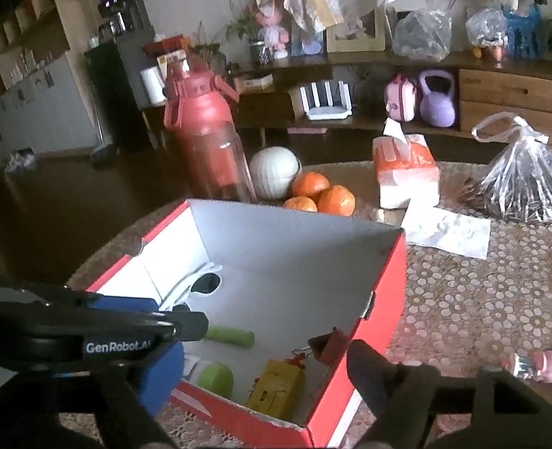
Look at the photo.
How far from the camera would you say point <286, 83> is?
Measured from the camera, point <286, 83> is 6.2ft away.
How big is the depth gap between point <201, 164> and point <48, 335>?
Relative to the camera, point <201, 164> is deeper than point <48, 335> by 1.3ft.
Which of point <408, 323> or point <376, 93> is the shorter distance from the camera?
In the comparison between point <408, 323> and point <376, 93>, the closer to the camera is point <408, 323>.
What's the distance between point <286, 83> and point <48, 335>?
The 3D distance between point <286, 83> and point <48, 335> comes to 6.5ft.
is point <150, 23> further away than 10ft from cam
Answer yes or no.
no
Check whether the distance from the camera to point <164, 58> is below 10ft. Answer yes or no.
yes
